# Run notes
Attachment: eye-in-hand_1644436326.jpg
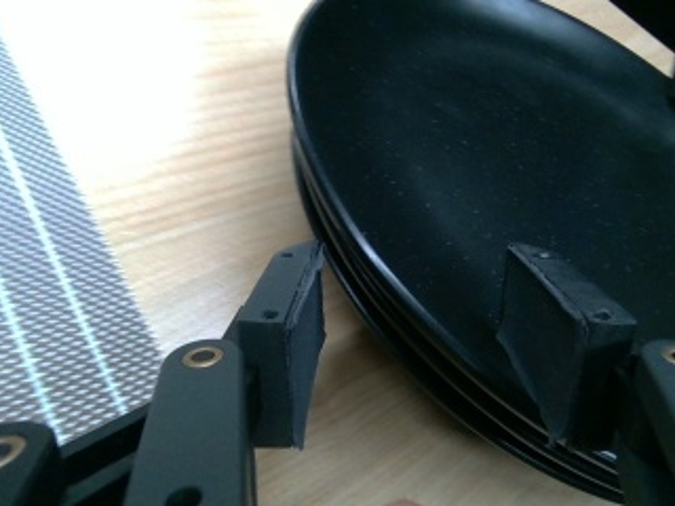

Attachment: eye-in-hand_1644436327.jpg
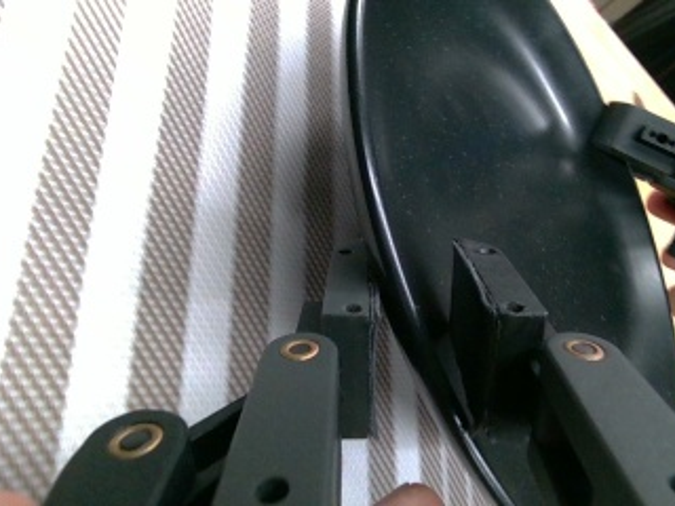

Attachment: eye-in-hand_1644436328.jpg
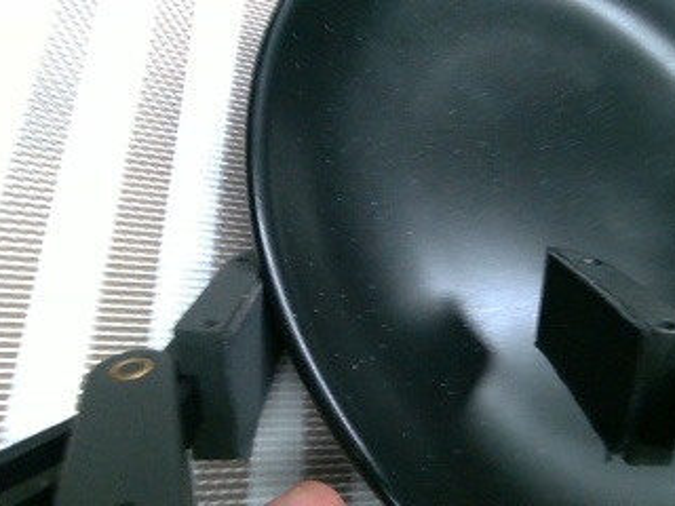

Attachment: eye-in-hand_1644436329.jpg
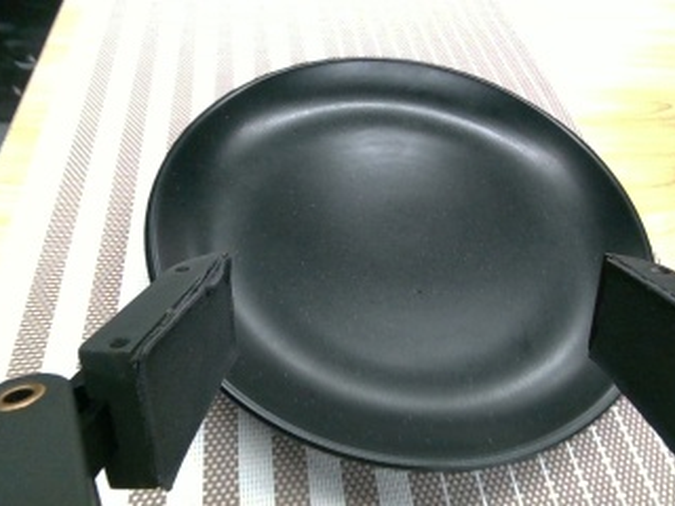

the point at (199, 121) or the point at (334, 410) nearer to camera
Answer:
point at (334, 410)
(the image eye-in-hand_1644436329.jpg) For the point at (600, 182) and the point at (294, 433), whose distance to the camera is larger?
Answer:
point at (600, 182)
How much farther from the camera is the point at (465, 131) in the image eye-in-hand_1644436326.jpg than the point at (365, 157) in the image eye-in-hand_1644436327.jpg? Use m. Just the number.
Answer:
0.093
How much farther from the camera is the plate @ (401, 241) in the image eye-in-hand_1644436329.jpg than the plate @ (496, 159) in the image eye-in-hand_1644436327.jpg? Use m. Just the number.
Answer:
0.028
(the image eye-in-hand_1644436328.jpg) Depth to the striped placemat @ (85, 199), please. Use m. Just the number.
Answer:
0.110
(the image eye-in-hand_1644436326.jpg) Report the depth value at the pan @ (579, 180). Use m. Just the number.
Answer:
0.192
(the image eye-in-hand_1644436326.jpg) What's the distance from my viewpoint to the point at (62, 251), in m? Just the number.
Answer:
0.128
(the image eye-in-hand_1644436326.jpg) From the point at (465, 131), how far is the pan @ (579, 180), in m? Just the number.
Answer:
0.057
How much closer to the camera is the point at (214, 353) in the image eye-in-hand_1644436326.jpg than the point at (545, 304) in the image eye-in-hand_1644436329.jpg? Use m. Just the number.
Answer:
0.120
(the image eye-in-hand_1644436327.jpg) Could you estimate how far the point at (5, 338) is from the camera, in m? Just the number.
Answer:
0.093
